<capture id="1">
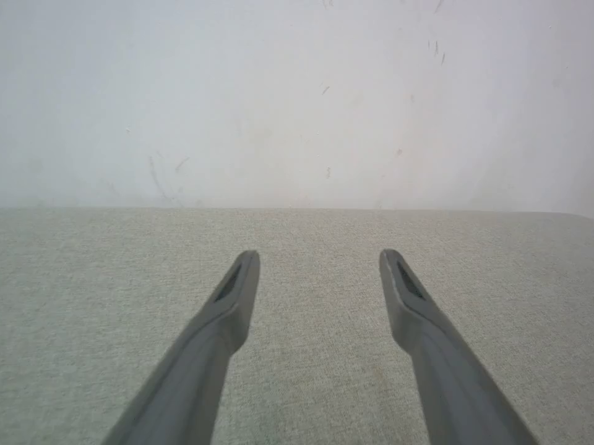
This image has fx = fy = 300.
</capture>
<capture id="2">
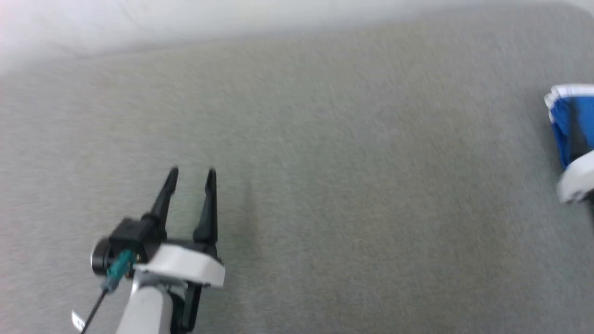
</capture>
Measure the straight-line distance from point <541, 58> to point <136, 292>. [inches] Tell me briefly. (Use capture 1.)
Around 26.5 inches, point to point.
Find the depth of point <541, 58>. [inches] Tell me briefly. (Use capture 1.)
18.5 inches.
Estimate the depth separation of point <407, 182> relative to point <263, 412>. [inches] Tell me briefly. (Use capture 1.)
About 15.8 inches.
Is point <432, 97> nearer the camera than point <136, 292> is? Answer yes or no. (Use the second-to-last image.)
no
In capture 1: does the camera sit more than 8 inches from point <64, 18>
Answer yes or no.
yes
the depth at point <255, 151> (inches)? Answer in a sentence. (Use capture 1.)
Its depth is about 18.4 inches.
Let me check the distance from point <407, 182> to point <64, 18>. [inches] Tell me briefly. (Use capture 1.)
Just about 20.9 inches.
